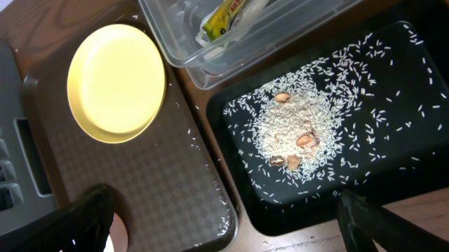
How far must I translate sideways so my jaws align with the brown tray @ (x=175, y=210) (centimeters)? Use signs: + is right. -7.2
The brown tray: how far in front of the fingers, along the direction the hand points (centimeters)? 18.7
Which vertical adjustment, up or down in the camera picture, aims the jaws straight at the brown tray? down
